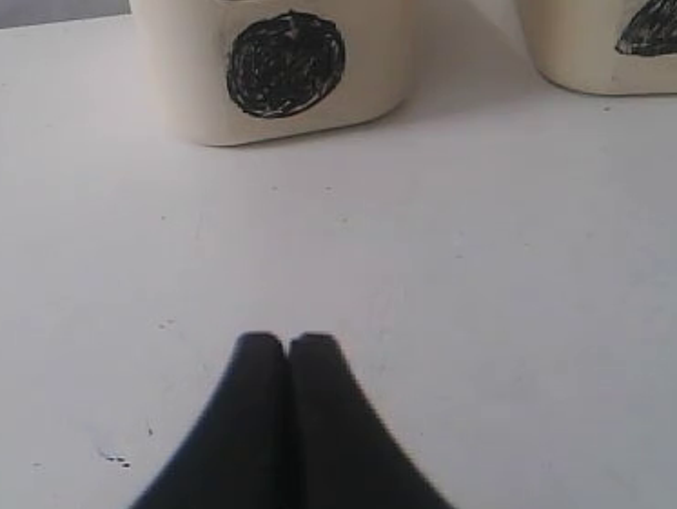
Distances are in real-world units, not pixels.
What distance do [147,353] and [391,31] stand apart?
0.746ft

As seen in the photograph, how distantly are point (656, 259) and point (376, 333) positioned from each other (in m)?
0.136

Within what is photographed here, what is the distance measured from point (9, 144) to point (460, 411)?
0.336m

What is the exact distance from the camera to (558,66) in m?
0.539

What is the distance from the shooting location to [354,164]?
49.9 cm

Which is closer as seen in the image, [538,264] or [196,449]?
[196,449]

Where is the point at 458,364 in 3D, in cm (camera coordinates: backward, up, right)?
(-37.3, -4.4, 4.8)

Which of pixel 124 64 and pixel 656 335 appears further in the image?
pixel 124 64

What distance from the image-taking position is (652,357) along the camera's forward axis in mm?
374

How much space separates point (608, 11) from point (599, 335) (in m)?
0.202

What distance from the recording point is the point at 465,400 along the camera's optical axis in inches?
14.09

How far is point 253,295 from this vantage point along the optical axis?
1.359ft

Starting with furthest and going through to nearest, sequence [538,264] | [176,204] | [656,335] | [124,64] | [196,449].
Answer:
[124,64], [176,204], [538,264], [656,335], [196,449]

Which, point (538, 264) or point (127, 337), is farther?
point (538, 264)

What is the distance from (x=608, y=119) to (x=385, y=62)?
13.2 centimetres

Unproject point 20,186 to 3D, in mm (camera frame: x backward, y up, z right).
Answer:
(-501, 39, -182)

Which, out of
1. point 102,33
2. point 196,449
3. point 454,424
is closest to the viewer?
point 196,449

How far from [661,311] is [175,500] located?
0.348m

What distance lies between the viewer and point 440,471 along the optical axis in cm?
33.2

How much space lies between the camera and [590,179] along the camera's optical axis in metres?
0.475

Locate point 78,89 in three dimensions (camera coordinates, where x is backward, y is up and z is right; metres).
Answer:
(-0.591, 0.111, -0.177)

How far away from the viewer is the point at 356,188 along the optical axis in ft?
1.578

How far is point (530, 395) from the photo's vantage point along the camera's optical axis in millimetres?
359
